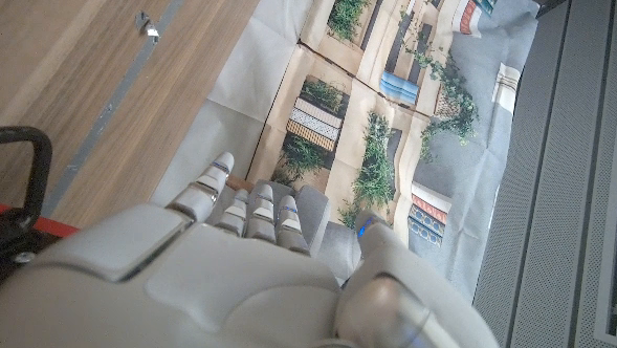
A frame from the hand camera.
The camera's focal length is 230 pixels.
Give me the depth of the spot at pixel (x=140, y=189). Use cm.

38.4 centimeters

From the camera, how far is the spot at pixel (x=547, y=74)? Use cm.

149.7 centimeters

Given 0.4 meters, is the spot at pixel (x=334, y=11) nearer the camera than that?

no

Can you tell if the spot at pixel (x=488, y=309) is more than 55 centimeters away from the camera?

yes

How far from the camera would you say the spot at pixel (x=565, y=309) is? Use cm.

89.2 centimeters

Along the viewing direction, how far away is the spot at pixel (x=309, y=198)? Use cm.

51.2 centimeters

